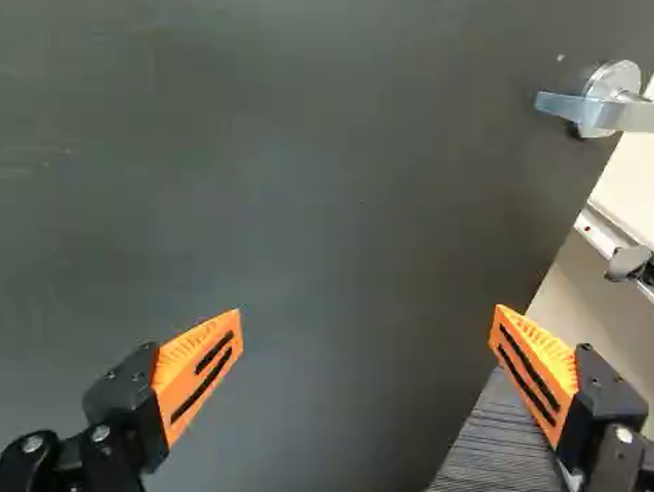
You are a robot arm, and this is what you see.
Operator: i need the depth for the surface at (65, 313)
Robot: 0.262 meters
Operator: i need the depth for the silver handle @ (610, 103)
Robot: 0.250 meters
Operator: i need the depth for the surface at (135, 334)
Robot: 0.292 meters
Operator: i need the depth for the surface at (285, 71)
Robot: 0.218 meters
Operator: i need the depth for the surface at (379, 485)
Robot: 0.690 meters
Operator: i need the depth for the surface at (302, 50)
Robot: 0.214 meters
